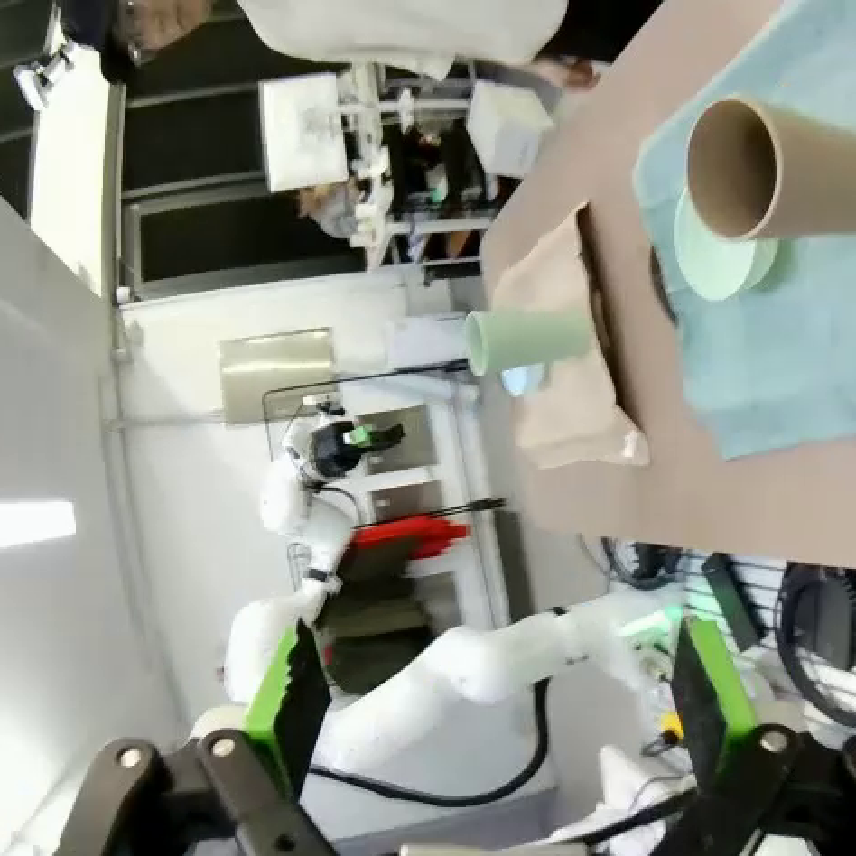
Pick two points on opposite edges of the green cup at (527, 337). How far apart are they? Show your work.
Physical span ≈ 7.0 cm
Edges: (527, 312), (528, 364)
Span in the image = √((528 − 527)² + (364 − 312)²) = 52 px
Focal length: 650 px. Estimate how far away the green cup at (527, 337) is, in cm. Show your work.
Distance from the camera = focal length × physical span ÷ span in the image = 650 × 7.0 ÷ 52 = 87.5 cm
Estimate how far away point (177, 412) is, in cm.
417.9
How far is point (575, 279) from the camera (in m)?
0.880
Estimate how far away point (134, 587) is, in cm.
378.8
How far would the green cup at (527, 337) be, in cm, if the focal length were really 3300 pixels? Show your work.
Distance from the camera = focal length × physical span ÷ span in the image = 3300 × 7.0 ÷ 52 = 444.2 cm
